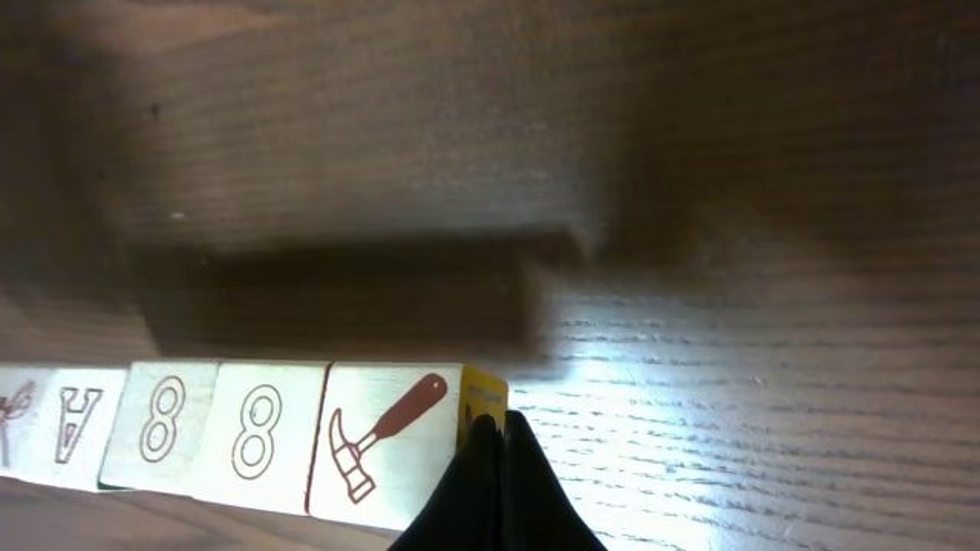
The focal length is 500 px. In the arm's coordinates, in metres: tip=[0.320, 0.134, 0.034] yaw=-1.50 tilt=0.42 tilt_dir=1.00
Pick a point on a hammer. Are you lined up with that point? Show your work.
Hammer: pixel (426, 392)
Going straight down, the gripper lands at: (538, 375)
Offset right in the image ≈ -0.012 m
Offset up in the image ≈ 0.011 m, ignoring height (the point only appears below the landing spot because of the viewpoint)
Image right, in the arm's axes = (cos(yaw), sin(yaw)) = (cos(-1.50), sin(-1.50)) = (0.071, -0.997)
Image up, in the arm's axes = (-sin(yaw), cos(yaw)) = (0.997, 0.071)
Move = offset right × image right + offset up × image up = -0.012 × (0.071, -0.997) + 0.011 × (0.997, 0.071) = (0.010, 0.013) m
Goal = tip + move = (0.320, 0.134) + (0.010, 0.013) = (0.330, 0.147) m
Distance to move = √(0.010² + 0.013²) = 0.016 m
Lined up (within 0.02 m)? 0.016 < 0.02, so yes
